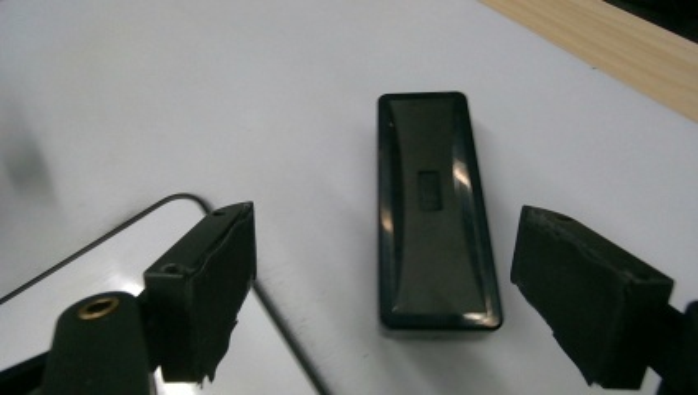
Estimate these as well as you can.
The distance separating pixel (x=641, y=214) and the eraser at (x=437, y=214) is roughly 11.4 centimetres.
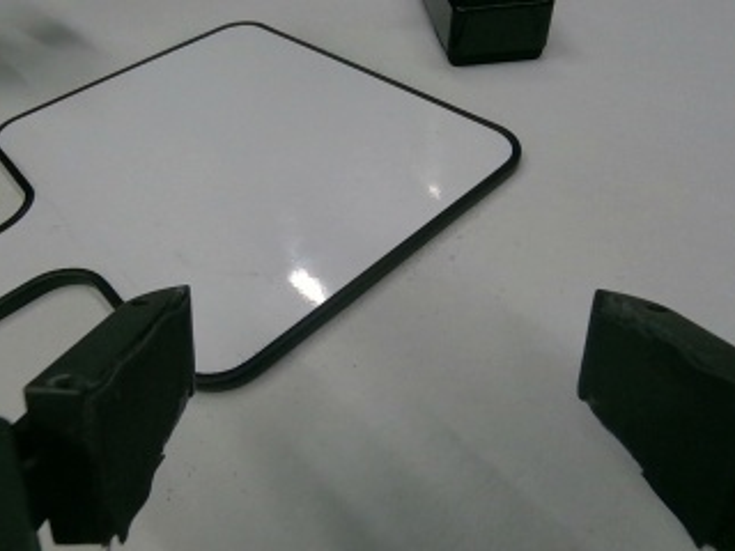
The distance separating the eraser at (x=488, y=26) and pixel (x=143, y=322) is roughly 22.9 centimetres.
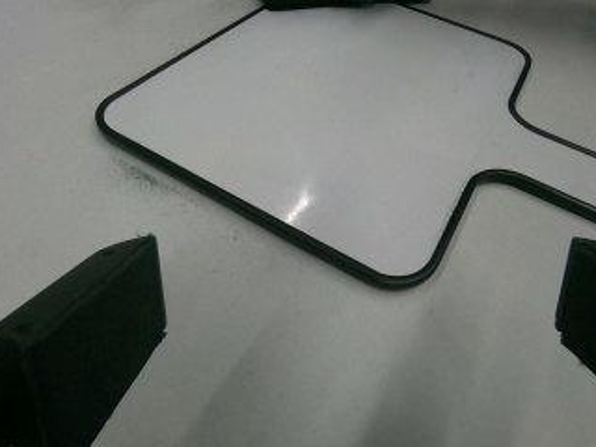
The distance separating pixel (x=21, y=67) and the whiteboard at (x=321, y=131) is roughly 15.7 centimetres.
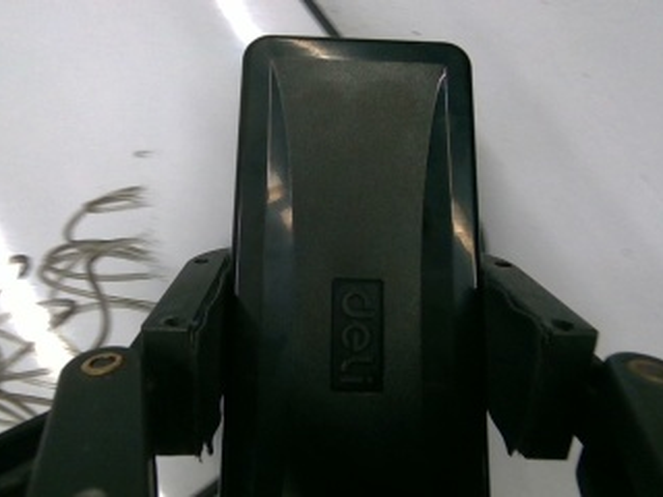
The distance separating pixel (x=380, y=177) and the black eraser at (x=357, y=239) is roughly 1.2 centimetres.
